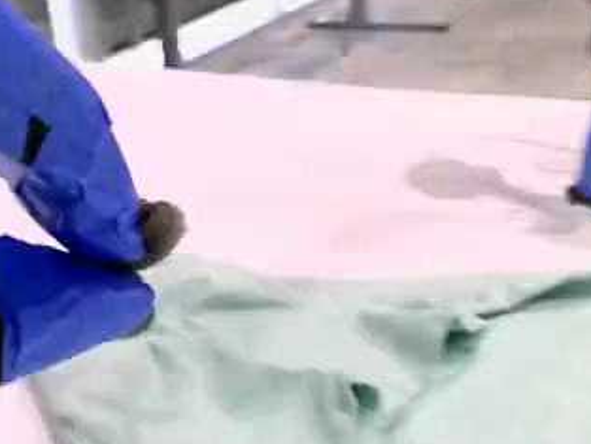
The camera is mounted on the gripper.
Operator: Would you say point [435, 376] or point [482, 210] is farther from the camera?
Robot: point [482, 210]
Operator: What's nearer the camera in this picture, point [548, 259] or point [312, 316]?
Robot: point [312, 316]
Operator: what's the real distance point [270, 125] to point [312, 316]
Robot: 21.7 centimeters
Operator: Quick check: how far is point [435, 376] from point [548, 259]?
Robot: 8.8 centimeters
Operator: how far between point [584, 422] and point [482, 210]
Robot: 13.6 centimeters
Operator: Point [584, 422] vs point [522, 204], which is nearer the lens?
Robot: point [584, 422]
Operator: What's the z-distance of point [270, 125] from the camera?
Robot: 44.3 centimeters
